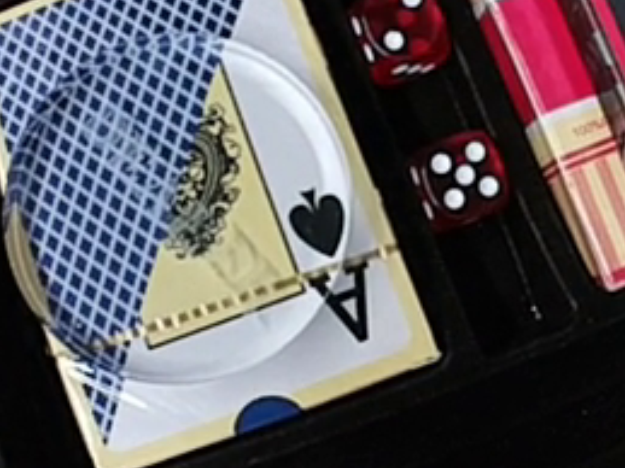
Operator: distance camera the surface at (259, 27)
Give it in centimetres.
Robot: roughly 14.6 cm
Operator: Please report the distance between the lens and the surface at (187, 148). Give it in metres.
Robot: roughly 0.140 m
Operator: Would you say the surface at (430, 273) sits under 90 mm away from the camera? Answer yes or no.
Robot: no
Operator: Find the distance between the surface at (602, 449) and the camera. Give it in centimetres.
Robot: roughly 15.5 cm
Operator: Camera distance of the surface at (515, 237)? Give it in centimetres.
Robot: roughly 15.1 cm
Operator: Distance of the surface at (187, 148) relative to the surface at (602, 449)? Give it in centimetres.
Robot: roughly 9.9 cm
